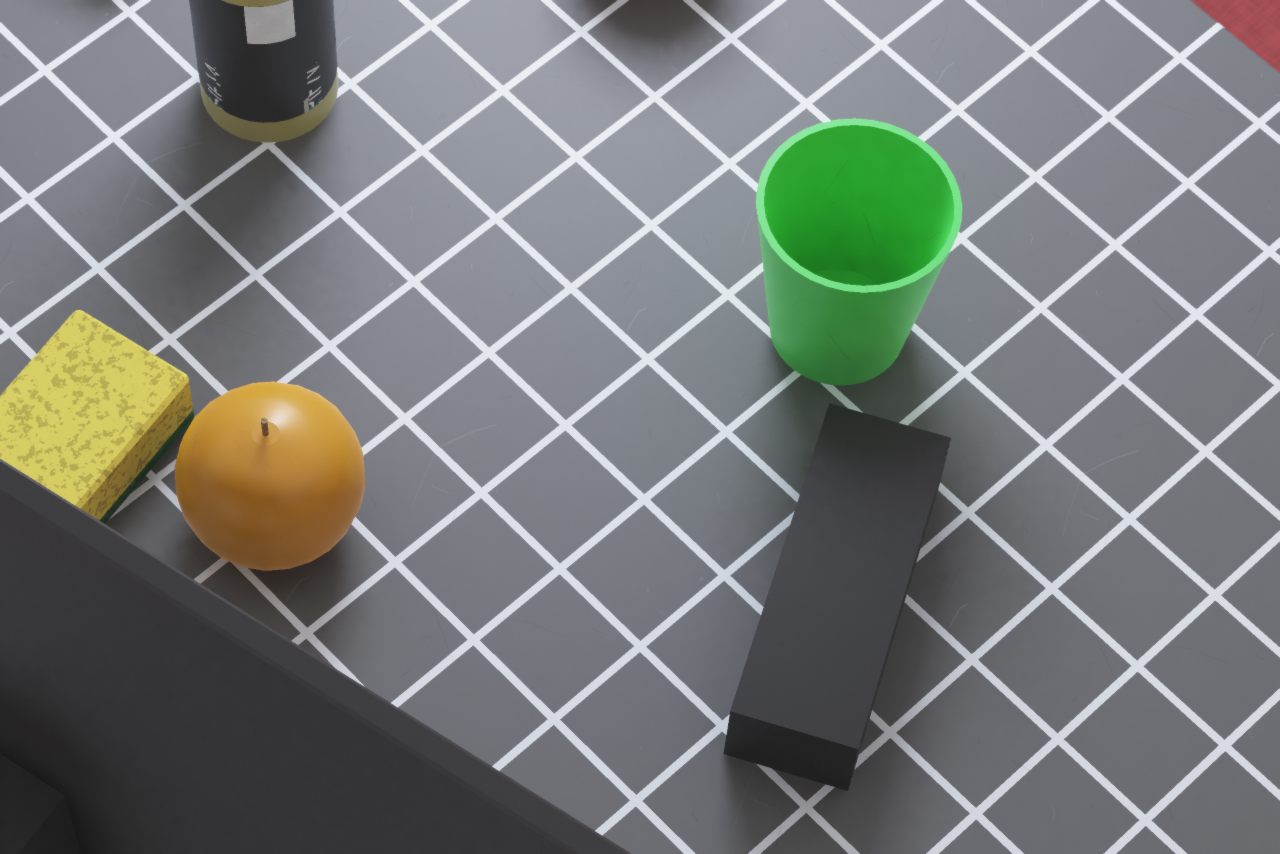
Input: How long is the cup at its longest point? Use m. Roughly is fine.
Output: 0.1 metres
